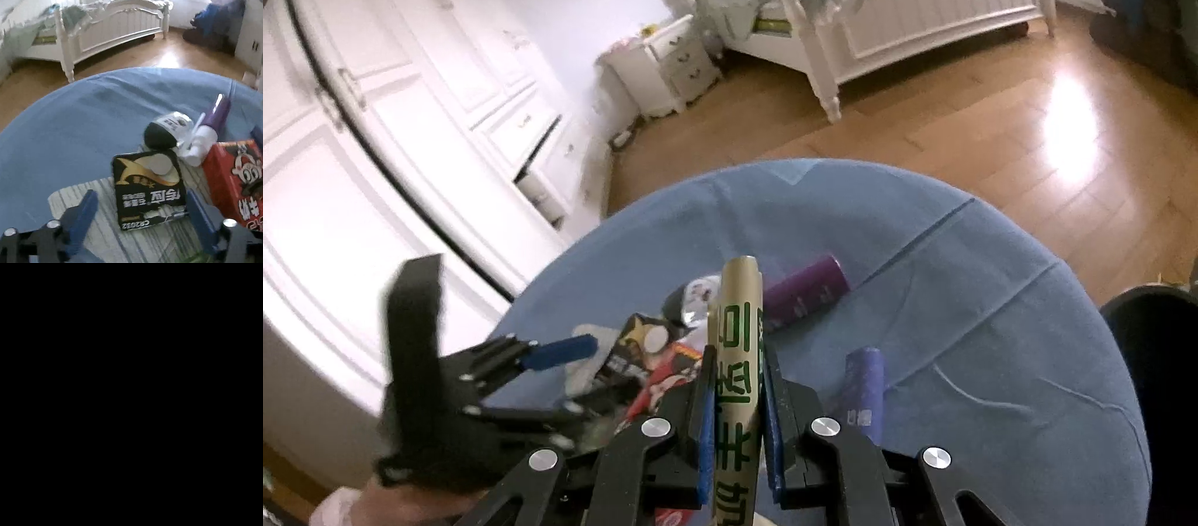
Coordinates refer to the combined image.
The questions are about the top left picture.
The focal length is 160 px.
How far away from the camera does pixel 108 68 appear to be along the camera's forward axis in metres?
1.512

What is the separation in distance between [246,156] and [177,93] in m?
0.120

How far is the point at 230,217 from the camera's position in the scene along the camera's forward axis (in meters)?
0.083

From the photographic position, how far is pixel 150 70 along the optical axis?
23.3 cm

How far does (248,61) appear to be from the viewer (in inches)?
69.98

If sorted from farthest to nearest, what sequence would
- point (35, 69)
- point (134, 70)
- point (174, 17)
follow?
point (174, 17) > point (35, 69) > point (134, 70)

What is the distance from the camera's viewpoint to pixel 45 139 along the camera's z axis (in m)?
0.154

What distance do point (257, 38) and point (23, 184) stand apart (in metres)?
2.644

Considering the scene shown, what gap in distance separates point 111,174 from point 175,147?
5.8 cm

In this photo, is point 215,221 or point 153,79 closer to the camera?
point 215,221

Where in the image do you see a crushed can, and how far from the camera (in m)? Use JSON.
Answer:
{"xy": [166, 131], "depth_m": 0.131}

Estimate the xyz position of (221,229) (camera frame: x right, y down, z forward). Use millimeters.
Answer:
(45, 48, 61)

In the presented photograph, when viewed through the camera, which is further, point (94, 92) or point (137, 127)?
point (94, 92)

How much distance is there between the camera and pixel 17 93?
138.6 centimetres

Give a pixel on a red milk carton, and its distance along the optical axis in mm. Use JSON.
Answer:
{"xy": [245, 181], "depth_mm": 90}

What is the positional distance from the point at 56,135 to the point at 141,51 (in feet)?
6.559

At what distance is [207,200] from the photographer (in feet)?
0.360

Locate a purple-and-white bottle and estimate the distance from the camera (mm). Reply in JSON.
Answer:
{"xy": [208, 131], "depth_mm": 131}

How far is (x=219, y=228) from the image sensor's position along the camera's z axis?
0.062 meters

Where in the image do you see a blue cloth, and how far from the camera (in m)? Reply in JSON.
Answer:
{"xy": [40, 147], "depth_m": 0.148}

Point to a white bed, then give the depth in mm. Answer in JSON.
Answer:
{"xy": [106, 29], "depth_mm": 1391}

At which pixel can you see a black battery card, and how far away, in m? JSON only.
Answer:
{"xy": [149, 186], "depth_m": 0.110}

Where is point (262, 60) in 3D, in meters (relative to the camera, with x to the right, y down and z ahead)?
(0.584, -0.354, 0.507)
